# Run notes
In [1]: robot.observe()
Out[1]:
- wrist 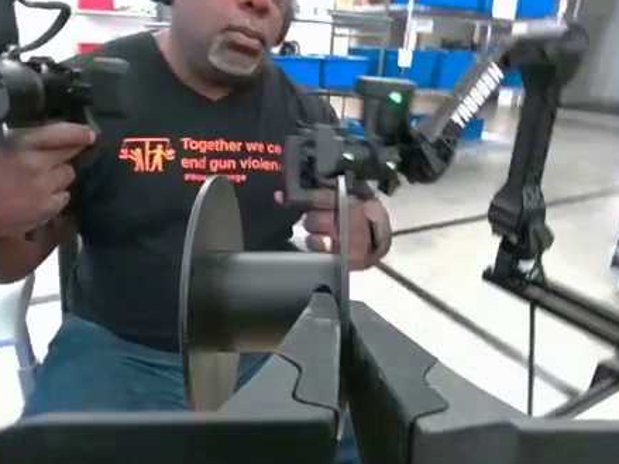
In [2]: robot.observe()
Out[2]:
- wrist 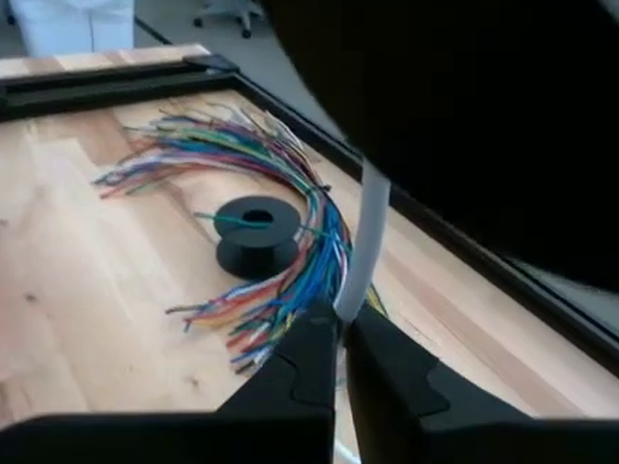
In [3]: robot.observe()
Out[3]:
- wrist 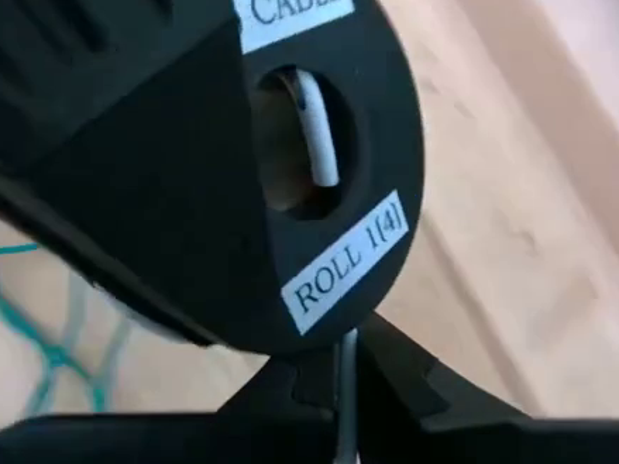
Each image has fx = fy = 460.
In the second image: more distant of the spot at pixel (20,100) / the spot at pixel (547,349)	the spot at pixel (20,100)
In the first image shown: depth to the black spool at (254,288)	0.4 feet
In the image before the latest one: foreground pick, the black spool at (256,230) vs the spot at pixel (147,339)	the spot at pixel (147,339)
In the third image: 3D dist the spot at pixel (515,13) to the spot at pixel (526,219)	0.3 feet
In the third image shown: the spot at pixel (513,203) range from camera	0.6 feet
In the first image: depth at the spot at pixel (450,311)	7.0 feet
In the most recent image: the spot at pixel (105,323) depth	0.6 feet
